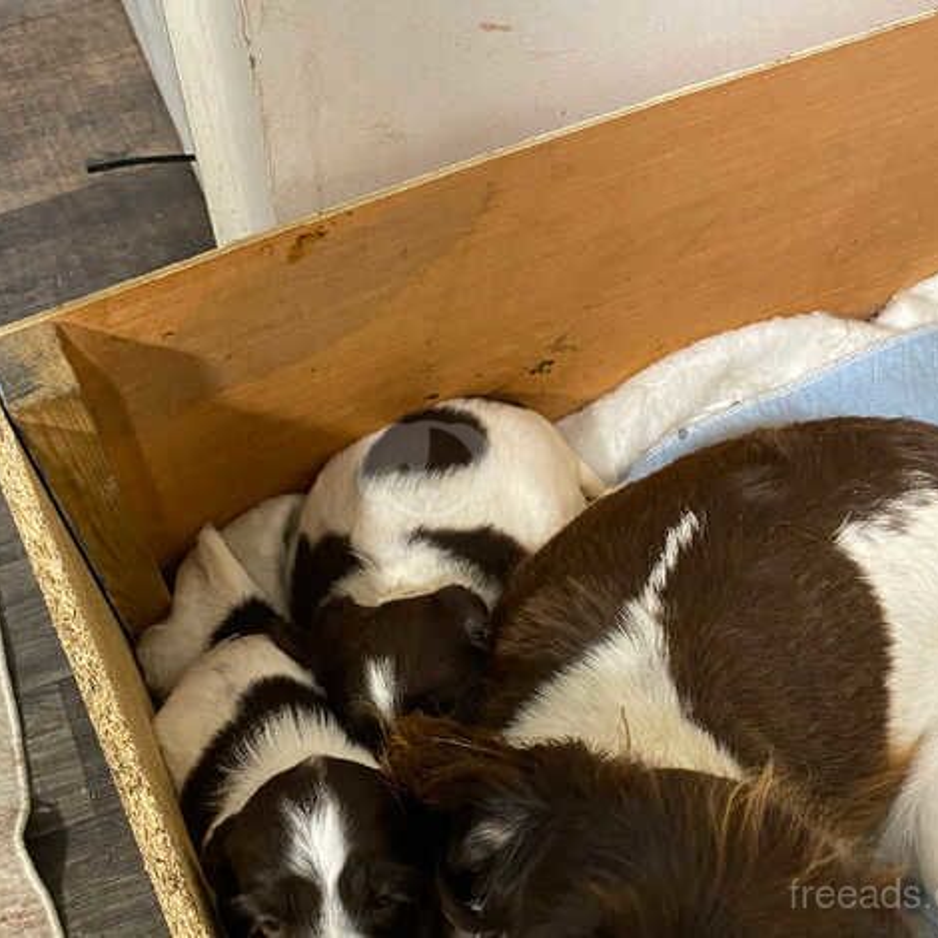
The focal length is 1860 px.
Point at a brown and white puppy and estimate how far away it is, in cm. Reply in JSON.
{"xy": [424, 551], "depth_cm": 107.9}
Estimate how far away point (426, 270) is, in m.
1.063
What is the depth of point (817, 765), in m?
0.904
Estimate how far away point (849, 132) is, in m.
1.139
